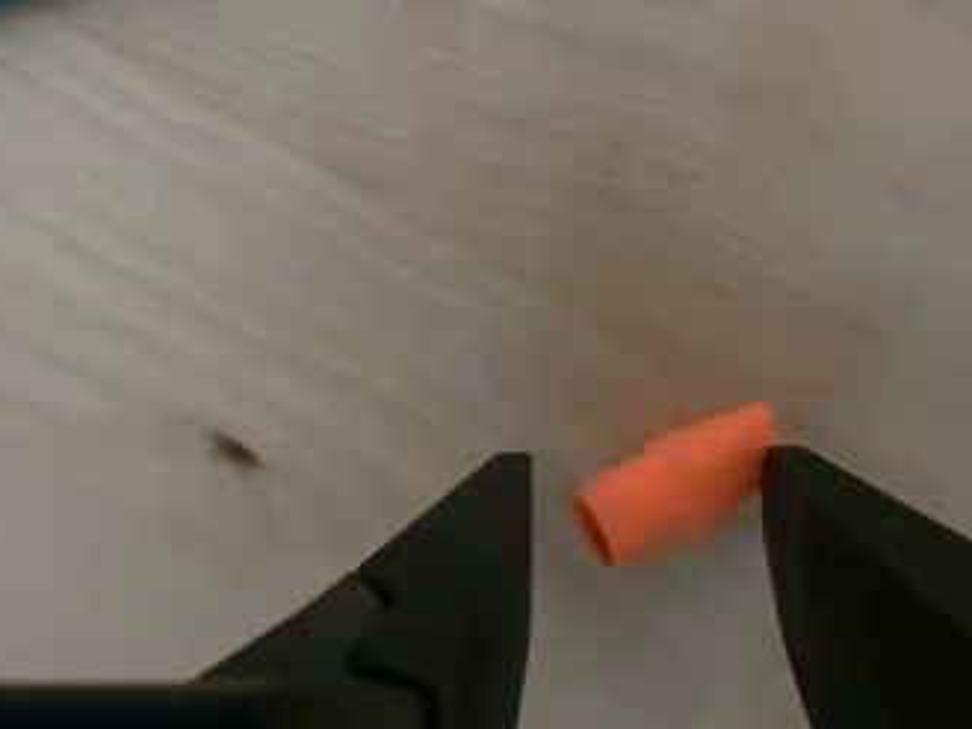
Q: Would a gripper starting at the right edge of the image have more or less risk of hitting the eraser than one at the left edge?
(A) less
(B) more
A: (B) more
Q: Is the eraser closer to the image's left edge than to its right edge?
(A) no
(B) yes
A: (A) no
